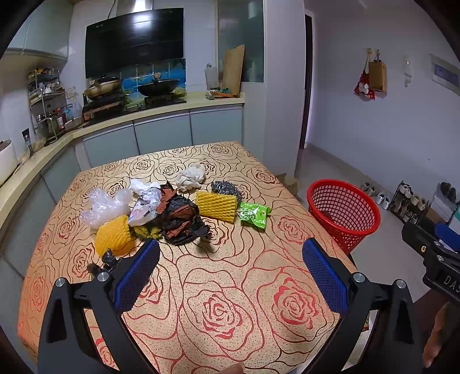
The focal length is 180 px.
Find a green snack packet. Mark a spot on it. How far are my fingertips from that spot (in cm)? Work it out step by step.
Where the fingertips would meet: pixel (229, 237), depth: about 13.1 cm
Green snack packet: pixel (254, 214), depth: about 30.7 cm
Ahead = object depth - fingertip depth = 30.7 - 13.1 = 17.6 cm
Right of the fingertips: about 4.4 cm
Down from the fingertips: about 0.6 cm
Distance = sqrt(ahead^2 + right^2 + down^2) = sqrt(17.6^2 + 4.4^2 + 0.6^2) = 18.2 cm
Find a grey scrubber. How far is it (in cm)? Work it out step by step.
Position in the image: (227, 190)
Opposite edges: (211, 182), (243, 197)
Apparent span = sqrt((243 - 211)^2 + (197 - 182)^2) = 35 px
Real span: about 7.0 cm
Depth = focal length * real span / apparent span = 180 * 7.0 / 35 = 36.0 cm
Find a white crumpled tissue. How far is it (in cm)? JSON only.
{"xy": [191, 177], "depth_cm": 38.6}
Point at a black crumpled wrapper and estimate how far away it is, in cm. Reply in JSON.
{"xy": [181, 220], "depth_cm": 27.0}
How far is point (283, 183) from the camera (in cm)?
123.9
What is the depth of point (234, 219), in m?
0.32
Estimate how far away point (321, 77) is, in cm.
173.6
